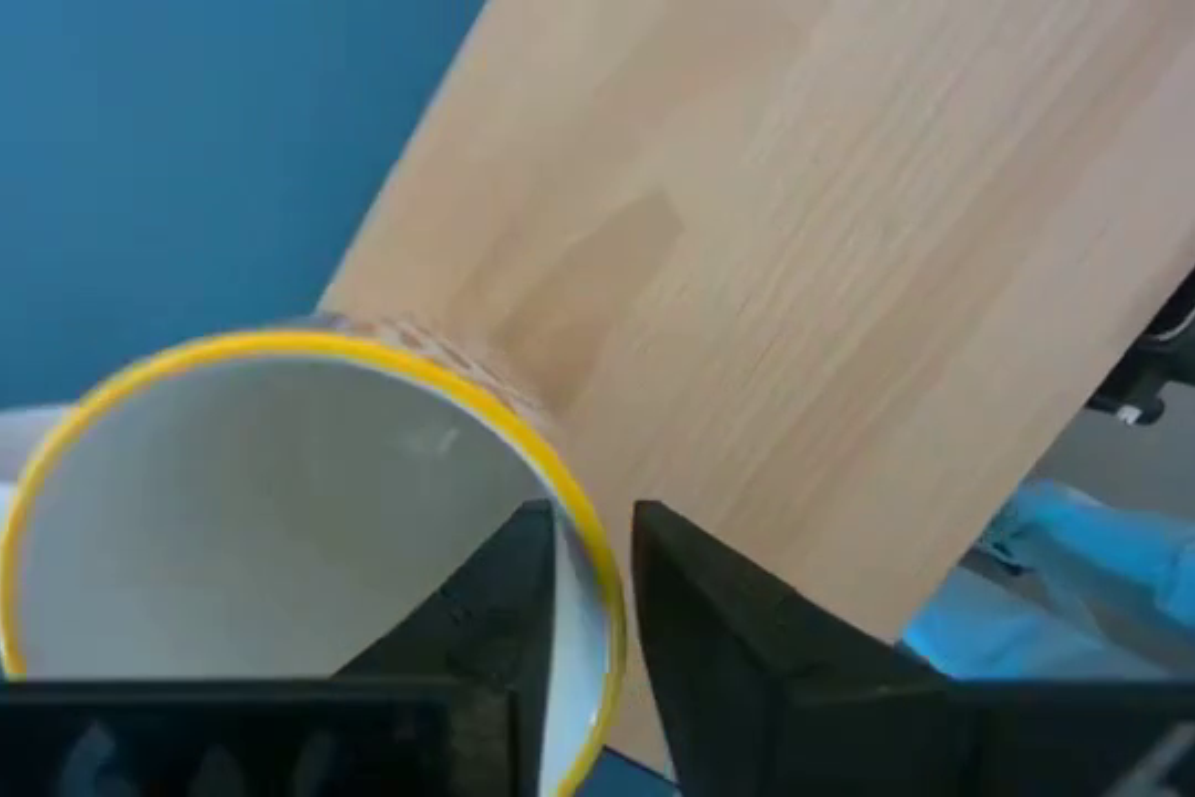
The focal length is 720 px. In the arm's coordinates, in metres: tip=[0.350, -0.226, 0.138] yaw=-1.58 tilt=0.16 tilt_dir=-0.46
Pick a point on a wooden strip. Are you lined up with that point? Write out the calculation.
Wooden strip: at (813, 288)
Spot straight below the gripper: (545, 410)
Offset right in the picture: about 0.072 m
Offset up in the picture: about 0.032 m
Picture right, in the arm's axes = (cos(yaw), sin(yaw)) = (cos(-1.58), sin(-1.58)) = (-0.009, -1.000)
Picture up, in the arm's axes = (-sin(yaw), cos(yaw)) = (1.000, -0.009)
Move = offset right * picture right + offset up * picture up = 0.072 * (-0.009, -1.000) + 0.032 * (1.000, -0.009) = (0.031, -0.072) m
New position = tip + move = (0.350, -0.226) + (0.031, -0.072) = (0.381, -0.298) m
Distance to move = sqrt(0.031^2 + (-0.072)^2) = 0.078 m
Lined up (within 0.02 m)? 0.078 >= 0.02, so no
